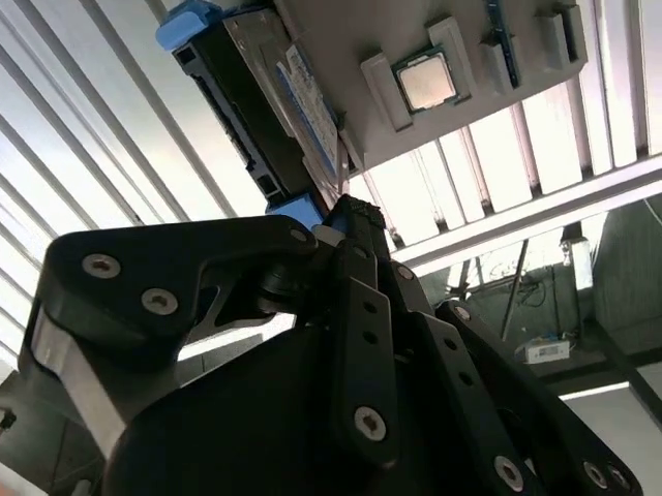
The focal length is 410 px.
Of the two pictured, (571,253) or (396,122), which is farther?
(571,253)

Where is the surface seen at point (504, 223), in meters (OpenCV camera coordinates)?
(0.150, -0.019, 0.351)

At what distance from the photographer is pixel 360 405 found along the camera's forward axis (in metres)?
0.067

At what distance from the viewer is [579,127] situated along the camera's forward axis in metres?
0.308

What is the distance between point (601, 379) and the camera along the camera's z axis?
5.418ft

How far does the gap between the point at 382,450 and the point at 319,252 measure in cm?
6.4

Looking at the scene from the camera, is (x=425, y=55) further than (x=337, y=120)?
No

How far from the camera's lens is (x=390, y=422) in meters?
0.066

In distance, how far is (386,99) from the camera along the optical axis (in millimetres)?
283

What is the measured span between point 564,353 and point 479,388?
174.9 centimetres

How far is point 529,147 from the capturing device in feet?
1.041

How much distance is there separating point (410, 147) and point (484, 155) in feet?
0.202

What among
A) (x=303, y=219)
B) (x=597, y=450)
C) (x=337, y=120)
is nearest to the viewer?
(x=597, y=450)

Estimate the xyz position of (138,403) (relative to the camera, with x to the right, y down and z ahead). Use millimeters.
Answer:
(-30, 25, 64)

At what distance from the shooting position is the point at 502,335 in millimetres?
1185

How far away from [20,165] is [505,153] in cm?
39.2

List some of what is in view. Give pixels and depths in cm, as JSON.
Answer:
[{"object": "disk", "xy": [254, 93], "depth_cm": 14.9}]

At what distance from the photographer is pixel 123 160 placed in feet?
1.083
